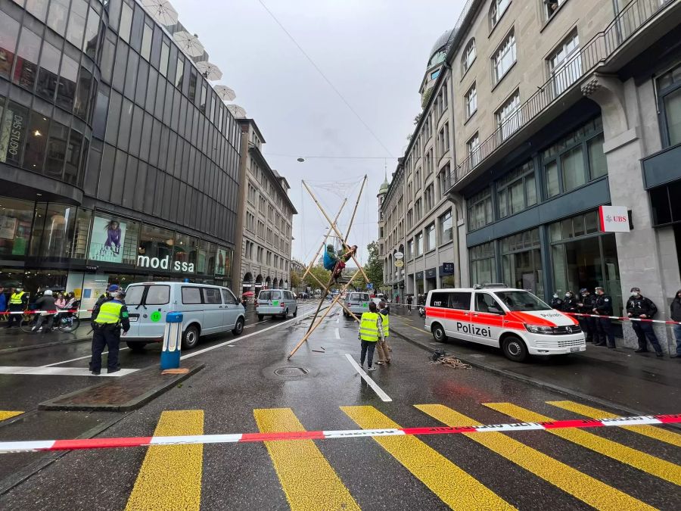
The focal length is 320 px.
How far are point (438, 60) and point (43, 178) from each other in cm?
4339

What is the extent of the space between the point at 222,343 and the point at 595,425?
10227 millimetres

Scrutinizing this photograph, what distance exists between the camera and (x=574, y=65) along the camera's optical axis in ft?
41.5

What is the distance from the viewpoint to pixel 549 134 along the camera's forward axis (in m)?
13.9

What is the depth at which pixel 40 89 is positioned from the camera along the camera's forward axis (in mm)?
15820

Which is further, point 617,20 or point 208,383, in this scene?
point 617,20

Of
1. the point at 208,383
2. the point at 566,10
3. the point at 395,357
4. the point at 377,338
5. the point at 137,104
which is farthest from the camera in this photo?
the point at 137,104

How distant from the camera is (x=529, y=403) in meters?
5.41

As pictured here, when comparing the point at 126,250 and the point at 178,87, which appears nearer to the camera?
the point at 126,250

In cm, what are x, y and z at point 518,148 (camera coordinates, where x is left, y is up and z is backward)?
(-871, 525, -1559)

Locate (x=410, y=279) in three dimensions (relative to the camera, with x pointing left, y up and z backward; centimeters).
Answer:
(-874, -302, -3981)

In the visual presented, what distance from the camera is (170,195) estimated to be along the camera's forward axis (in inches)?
1034

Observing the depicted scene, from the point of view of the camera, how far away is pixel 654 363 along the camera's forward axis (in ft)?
26.7

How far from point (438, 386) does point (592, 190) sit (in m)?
10.5

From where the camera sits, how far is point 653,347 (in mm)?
9320

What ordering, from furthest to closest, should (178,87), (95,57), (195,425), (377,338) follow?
1. (178,87)
2. (95,57)
3. (377,338)
4. (195,425)

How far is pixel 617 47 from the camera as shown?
396 inches

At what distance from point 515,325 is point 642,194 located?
6.24 meters

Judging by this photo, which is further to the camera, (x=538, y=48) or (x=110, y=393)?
(x=538, y=48)

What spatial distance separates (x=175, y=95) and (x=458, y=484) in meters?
32.5

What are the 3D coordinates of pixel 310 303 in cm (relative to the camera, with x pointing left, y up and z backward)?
(522, -846, -5569)

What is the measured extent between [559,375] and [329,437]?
19.9 feet

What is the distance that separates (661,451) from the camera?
3.69 metres
